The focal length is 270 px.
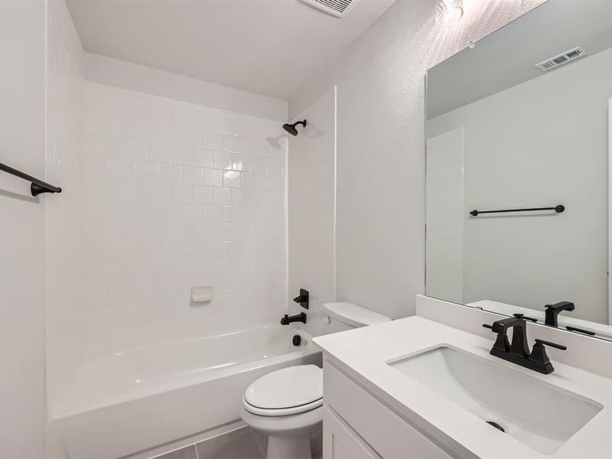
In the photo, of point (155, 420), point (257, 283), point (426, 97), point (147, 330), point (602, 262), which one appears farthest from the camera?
point (257, 283)

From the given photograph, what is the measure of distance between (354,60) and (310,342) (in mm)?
1953

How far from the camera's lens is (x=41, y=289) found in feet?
3.87

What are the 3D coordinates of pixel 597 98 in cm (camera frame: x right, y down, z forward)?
(79, -35, 70)

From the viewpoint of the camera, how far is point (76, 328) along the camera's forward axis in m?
1.71

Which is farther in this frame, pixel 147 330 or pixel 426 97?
pixel 147 330

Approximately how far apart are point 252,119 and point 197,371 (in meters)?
2.10

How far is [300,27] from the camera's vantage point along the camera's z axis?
5.27 feet

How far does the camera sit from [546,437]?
0.63 metres

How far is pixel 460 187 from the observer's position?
1073mm

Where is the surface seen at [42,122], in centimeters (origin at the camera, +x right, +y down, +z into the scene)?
(-109, -44, 119)

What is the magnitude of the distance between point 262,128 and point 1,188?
6.11 ft

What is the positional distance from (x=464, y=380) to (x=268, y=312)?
1880 millimetres

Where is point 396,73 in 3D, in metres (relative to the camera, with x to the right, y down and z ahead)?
(0.47, -0.81, 1.39)

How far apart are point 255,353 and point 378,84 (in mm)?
2205

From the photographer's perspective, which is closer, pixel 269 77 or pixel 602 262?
pixel 602 262

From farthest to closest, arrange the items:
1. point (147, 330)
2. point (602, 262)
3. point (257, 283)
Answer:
point (257, 283) > point (147, 330) > point (602, 262)

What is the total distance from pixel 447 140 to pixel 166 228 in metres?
1.99

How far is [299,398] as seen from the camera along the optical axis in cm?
129

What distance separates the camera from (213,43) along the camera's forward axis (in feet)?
5.86

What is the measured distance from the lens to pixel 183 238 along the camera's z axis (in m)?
2.21

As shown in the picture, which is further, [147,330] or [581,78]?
[147,330]

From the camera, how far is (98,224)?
6.43 feet
